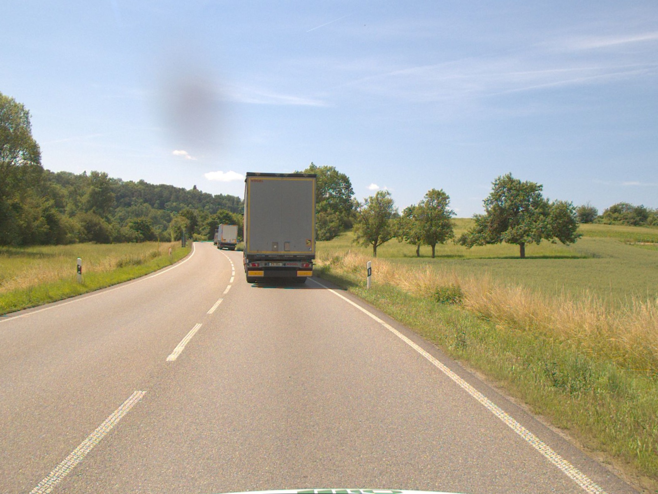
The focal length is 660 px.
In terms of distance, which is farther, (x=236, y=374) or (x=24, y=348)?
(x=24, y=348)

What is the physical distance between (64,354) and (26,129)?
201ft

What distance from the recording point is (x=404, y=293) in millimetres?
18596

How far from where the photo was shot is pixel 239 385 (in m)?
7.21

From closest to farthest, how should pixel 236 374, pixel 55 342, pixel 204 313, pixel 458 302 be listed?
pixel 236 374 < pixel 55 342 < pixel 204 313 < pixel 458 302

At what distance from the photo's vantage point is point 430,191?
2422 inches

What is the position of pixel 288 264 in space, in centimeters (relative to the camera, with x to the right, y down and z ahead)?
(-142, 60, 2342)

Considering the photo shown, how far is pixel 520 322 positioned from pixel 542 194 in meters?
51.8

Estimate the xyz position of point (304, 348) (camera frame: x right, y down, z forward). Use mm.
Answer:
(-359, 1439, 9863)

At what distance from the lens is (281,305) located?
1690 centimetres

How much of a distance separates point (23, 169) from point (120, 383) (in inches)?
2575

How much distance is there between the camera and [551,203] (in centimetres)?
6021

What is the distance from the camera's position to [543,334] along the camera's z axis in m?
11.5

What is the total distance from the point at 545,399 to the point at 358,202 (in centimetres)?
5604

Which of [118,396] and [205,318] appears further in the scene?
[205,318]

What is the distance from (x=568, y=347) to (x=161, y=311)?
29.2 feet

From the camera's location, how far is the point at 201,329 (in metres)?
12.0

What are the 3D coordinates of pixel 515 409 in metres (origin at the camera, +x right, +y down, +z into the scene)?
(1.78, 1.48, 6.40)

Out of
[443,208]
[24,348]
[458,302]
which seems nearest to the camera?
[24,348]

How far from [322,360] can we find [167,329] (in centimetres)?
402

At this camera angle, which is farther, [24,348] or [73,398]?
[24,348]

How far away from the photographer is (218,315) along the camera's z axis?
14.4 m

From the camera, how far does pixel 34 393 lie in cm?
670
